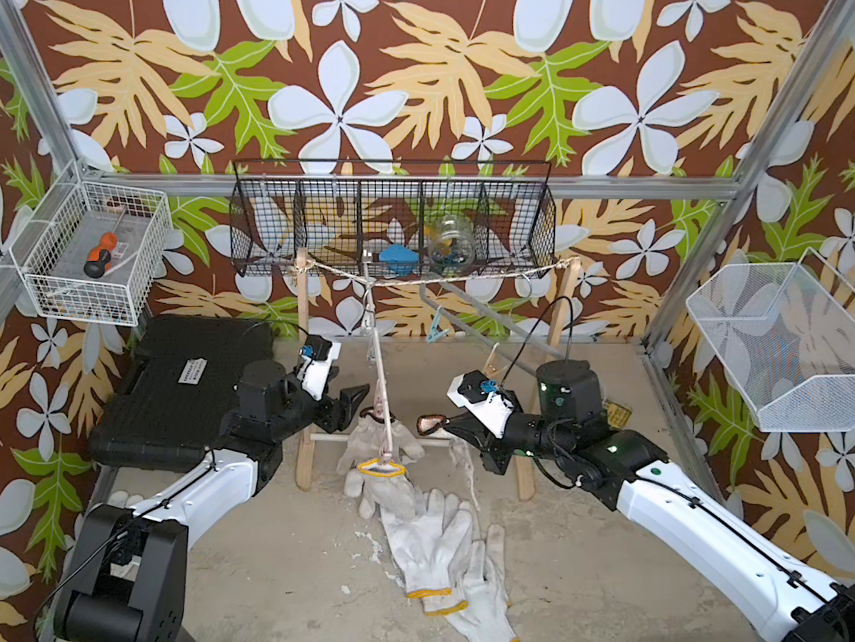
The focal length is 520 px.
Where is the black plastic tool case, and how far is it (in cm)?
(161, 410), 101.0 cm
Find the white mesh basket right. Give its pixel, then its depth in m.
(803, 349), 0.827 m
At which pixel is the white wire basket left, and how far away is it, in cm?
(94, 249), 81.5 cm
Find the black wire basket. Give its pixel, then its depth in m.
(363, 216), 0.993 m
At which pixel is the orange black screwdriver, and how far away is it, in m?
(100, 259), 0.812 m
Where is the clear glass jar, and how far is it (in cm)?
(453, 249), 99.5 cm
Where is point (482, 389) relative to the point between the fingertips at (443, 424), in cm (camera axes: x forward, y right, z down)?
-12.3, 3.1, -5.1
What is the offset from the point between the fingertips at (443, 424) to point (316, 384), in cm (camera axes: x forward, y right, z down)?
0.7, -18.7, -5.9
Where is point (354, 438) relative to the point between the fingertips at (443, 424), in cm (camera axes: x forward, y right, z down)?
14.3, -13.7, 3.4
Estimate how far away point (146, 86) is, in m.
0.84
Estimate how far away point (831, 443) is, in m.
0.78
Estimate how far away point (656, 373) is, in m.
1.23
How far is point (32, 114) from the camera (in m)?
0.84
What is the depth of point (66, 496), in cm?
93.2
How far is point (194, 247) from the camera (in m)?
1.07
